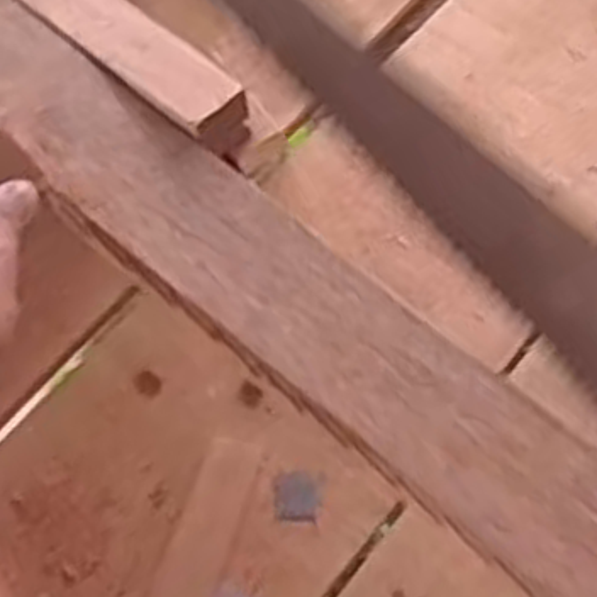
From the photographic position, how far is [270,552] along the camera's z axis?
66.0cm

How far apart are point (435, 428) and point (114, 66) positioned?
8.95 inches

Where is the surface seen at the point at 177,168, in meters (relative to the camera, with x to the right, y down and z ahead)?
(-0.054, -0.059, 0.558)

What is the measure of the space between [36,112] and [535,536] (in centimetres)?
29.0

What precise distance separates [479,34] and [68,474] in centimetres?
38.8

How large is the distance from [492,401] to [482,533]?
5.4 cm

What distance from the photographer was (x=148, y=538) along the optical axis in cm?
67.3

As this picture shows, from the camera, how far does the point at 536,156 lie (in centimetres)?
77.4

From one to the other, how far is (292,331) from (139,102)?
134 millimetres

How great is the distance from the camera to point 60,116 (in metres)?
0.568

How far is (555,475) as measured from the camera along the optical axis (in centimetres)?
49.8

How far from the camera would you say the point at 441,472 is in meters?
0.501

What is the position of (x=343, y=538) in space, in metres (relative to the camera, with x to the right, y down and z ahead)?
(0.025, 0.125, 0.659)

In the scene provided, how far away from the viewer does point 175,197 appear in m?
0.552

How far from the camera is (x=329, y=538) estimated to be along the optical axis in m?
0.660

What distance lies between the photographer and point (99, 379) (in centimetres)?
69.7

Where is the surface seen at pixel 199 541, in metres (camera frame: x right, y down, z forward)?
(-0.050, 0.126, 0.669)
